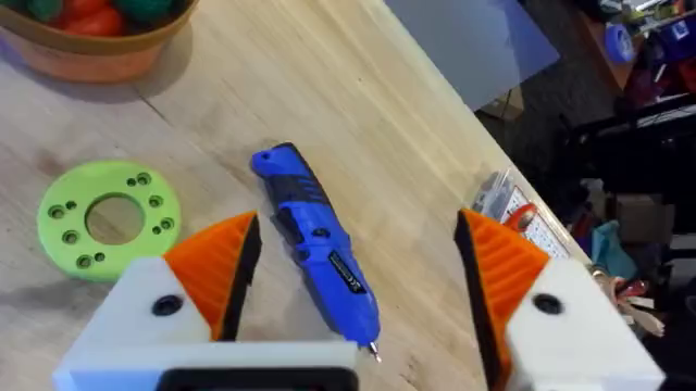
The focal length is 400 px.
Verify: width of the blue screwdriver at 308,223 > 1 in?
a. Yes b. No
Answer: a. Yes
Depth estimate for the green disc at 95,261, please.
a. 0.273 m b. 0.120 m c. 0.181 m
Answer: a. 0.273 m
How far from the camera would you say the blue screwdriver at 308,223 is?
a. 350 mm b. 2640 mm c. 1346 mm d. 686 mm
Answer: a. 350 mm
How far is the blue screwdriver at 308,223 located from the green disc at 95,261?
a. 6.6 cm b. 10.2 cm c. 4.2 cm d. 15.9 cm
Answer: d. 15.9 cm
